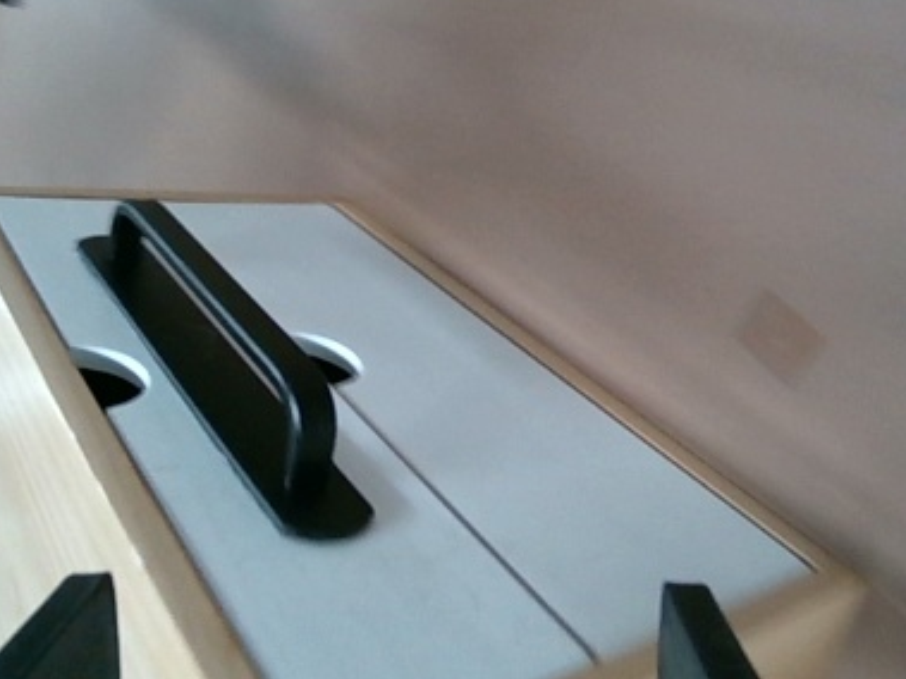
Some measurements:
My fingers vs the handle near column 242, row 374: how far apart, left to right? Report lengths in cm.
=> 5.8 to the left
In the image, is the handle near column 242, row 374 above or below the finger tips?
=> above
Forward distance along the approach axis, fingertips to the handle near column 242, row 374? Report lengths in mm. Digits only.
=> 139
